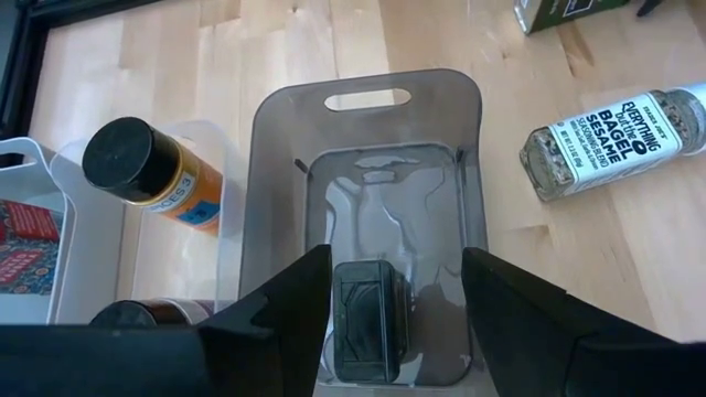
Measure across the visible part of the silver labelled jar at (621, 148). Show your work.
Real size ≈ 4.5 cm
Edges: (607, 106), (630, 174)
Apparent size = √((630 − 607)² + (174 − 106)²) = 72 px
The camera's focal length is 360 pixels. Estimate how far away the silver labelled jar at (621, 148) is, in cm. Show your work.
Distance from the camera = focal length × real size / apparent size = 360 × 4.5 / 72 = 22.5 cm
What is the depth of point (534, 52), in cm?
29.1
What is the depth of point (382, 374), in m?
0.166
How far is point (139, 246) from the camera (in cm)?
30.9
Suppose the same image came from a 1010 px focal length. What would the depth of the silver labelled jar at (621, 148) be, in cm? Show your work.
Distance from the camera = focal length × real size / apparent size = 1010 × 4.5 / 72 = 63.1 cm
